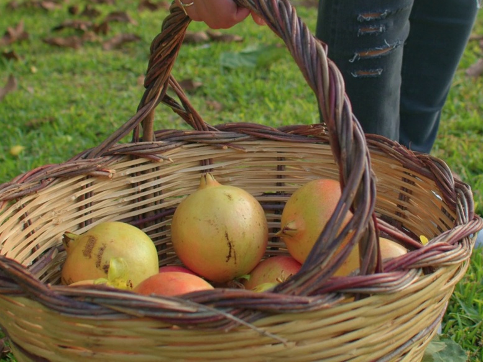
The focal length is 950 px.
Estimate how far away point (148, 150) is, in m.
1.013
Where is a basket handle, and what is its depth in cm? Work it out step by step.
Pixel: (327, 107)
Endpoints: (174, 5), (380, 270)
Span in pixels = sqrt((380 - 174)^2 + (270 - 5)^2) = 336 px
Real span: about 27.9 cm
Depth = focal length * real span / span in pixels = 950 * 27.9 / 336 = 78.9 cm
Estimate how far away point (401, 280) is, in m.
0.760
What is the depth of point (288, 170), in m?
1.089
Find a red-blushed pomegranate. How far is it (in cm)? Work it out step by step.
Pixel: (219, 231)
Endpoints: (200, 179), (237, 276)
Span in pixels = sqrt((237 - 200)^2 + (276 - 179)^2) = 104 px
Real span: about 10.2 cm
Depth = focal length * real span / span in pixels = 950 * 10.2 / 104 = 93.2 cm
